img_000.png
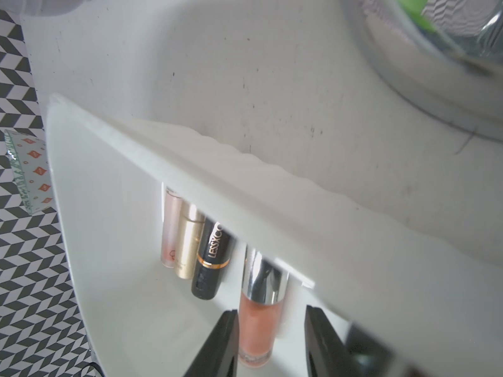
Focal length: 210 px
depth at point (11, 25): 40 cm
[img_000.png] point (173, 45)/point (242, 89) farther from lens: point (173, 45)
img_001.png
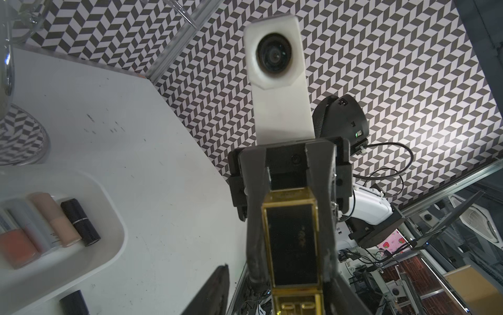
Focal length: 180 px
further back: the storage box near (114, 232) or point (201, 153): point (201, 153)
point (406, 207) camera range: 70 cm
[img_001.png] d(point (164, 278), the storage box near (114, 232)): 14 cm
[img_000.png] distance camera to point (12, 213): 44 cm
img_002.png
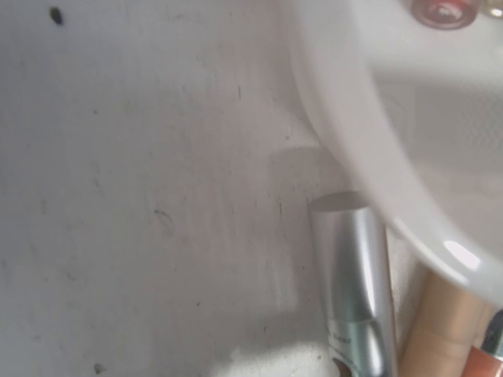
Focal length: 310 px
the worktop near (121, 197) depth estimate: 10 cm
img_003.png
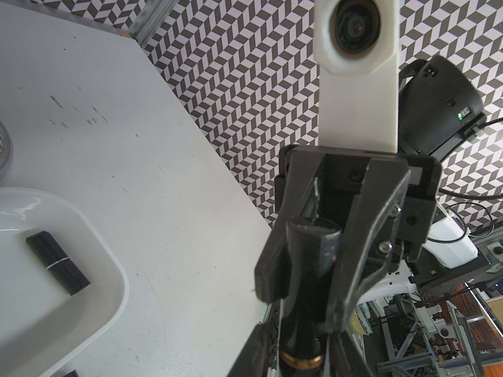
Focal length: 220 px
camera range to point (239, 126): 70 cm
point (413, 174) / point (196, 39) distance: 70 cm
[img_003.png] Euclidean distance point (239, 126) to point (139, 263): 46 cm
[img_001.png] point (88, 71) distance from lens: 48 cm
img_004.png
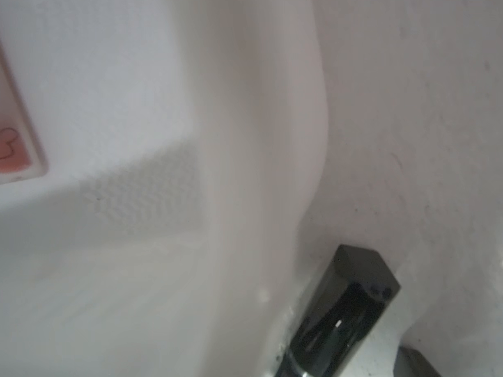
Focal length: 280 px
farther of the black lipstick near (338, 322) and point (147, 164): point (147, 164)
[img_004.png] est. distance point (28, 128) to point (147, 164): 6 cm
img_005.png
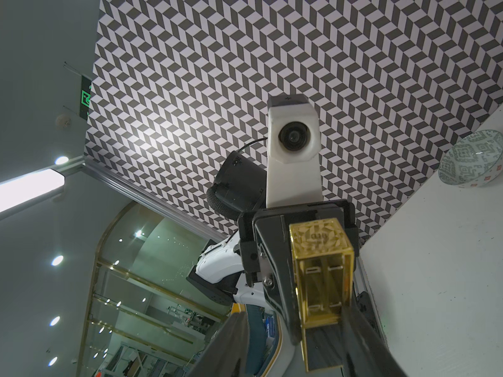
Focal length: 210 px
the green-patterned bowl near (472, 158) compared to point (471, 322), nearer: point (471, 322)
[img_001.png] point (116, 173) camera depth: 40 cm
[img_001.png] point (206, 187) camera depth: 64 cm
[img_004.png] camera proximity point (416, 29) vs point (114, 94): point (416, 29)
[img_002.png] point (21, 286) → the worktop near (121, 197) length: 4 cm
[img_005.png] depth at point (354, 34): 45 cm
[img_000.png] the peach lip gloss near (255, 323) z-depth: 11 cm
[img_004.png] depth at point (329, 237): 9 cm
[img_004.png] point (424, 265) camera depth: 8 cm
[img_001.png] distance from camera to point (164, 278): 36 cm
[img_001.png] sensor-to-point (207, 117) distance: 73 cm
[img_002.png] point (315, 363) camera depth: 11 cm
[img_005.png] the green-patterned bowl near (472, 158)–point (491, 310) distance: 27 cm
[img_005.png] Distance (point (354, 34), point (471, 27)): 24 cm
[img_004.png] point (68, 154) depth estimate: 12 cm
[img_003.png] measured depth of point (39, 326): 27 cm
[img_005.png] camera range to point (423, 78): 45 cm
